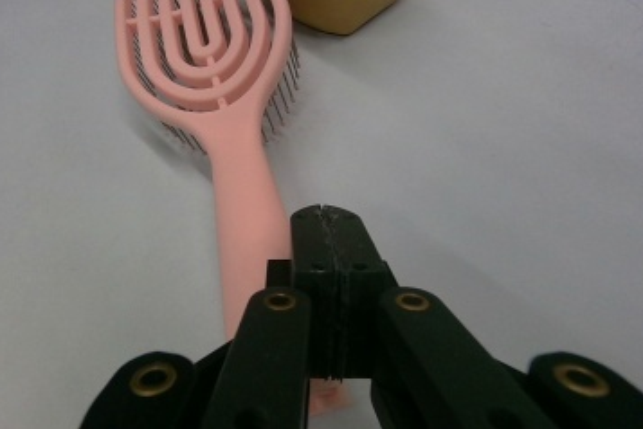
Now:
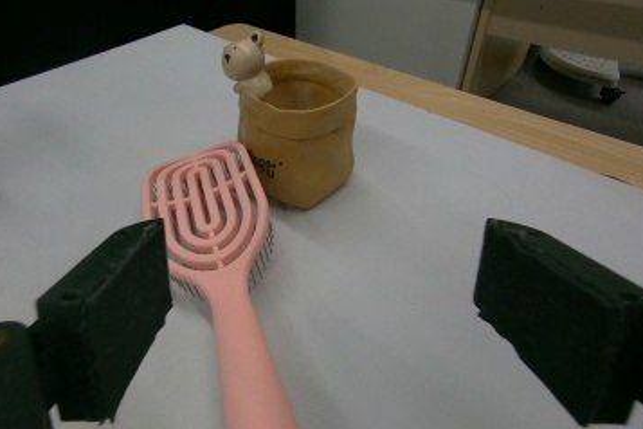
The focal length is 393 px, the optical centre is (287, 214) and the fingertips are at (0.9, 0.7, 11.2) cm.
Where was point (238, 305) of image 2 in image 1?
[246, 155]
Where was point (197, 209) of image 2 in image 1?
[190, 27]
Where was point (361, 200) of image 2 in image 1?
[422, 21]
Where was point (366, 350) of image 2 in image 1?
[423, 217]
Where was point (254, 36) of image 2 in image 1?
out of view
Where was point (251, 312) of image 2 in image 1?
[267, 165]
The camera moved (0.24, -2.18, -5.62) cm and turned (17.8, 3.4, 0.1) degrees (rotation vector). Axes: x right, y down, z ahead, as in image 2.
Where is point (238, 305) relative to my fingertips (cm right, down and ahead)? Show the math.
Match in image 1: (246, 155)
Lens distortion: small
Corrected for the turn = (246, 155) rotated by (-17.8, -3.4, -0.1) degrees = (222, 278)
Parallax in y = 278 - 305 = -27 px
Pixels from centre = 278 - 214 = 64 px
Depth = (focal length × move down - pixels from centre × move ahead) / parallax = (393 × (-2.18) - 64 × (-5.62)) / (-27) = (-856.74 - (-359.68)) / (-27) = -497.06 / (-27) = 18.4 cm
Right of the camera = (x - centre x) × depth / focal length = (238 - 287) × 18.4 / 393 = -2.3 cm
Down from the camera = (y - centre y) × depth / focal length = (305 - 214) × 18.4 / 393 = 4.3 cm
Offset = (right, down, depth) - fingertips = (-2.3, 4.3, 18.4) - (0.9, 0.7, 11.2) = (-3.2, 3.6, 7.2) cm
If I closed now, would that point be between the fingertips? no
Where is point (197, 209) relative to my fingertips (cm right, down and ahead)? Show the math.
Match in image 1: (190, 27)
Lens distortion: small
Corrected for the turn = (190, 27) rotated by (-17.8, -3.4, -0.1) degrees = (174, 160)
Parallax in y = 160 - 209 = -49 px
Pixels from centre = 160 - 214 = -54 px
Depth = (focal length × move down - pixels from centre × move ahead) / parallax = (393 × (-2.18) - (-54) × (-5.62)) / (-49) = (-856.74 - 303.48) / (-49) = -1160.22 / (-49) = 23.7 cm
Right of the camera = (x - centre x) × depth / focal length = (197 - 287) × 23.7 / 393 = -5.4 cm
Down from the camera = (y - centre y) × depth / focal length = (209 - 214) × 23.7 / 393 = -0.3 cm
Offset = (right, down, depth) - fingertips = (-5.4, -0.3, 23.7) - (0.9, 0.7, 11.2) = (-6.3, -1.0, 12.5) cm
If I closed now, would that point be between the fingertips? no
